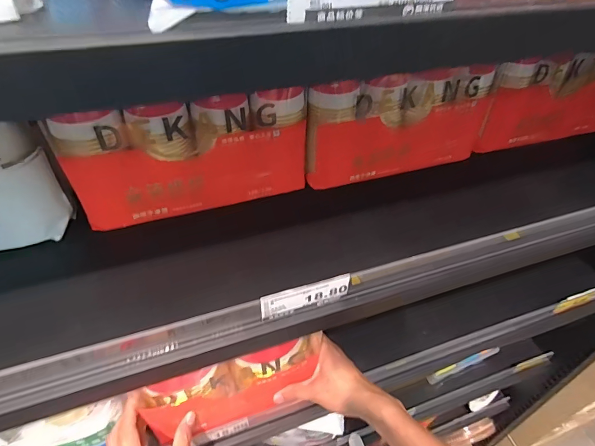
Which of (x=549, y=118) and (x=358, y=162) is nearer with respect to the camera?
(x=358, y=162)

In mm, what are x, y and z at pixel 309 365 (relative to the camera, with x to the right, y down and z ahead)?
(17, 188, 494)

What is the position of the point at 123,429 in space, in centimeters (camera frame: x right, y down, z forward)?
(-19.4, 22.9, 42.6)

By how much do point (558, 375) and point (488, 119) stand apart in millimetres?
779

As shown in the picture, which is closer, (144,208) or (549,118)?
(144,208)

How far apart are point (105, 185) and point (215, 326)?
0.894ft

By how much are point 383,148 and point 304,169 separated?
115mm

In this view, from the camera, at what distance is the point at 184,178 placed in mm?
427

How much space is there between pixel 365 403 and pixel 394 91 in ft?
1.265

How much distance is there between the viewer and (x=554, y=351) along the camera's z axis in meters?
0.912

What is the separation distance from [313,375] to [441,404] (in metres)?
0.695

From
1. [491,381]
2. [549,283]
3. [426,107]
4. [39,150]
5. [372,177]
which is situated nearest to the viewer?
[39,150]

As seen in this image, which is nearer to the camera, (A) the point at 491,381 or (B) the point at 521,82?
(B) the point at 521,82

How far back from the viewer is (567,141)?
0.604 metres

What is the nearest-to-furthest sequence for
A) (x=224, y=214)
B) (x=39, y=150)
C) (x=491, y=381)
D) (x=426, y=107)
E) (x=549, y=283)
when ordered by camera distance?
(x=39, y=150), (x=426, y=107), (x=224, y=214), (x=549, y=283), (x=491, y=381)

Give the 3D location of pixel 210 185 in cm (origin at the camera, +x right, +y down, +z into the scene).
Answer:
(-10.8, -4.9, 44.8)

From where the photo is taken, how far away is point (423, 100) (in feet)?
1.508

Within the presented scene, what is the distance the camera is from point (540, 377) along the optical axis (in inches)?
38.36

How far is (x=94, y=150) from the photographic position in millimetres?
386

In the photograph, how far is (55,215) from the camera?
0.425 m

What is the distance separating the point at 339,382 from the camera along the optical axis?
0.477 metres

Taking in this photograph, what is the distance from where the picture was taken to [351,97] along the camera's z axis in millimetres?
427

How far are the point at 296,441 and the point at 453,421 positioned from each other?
0.546 metres
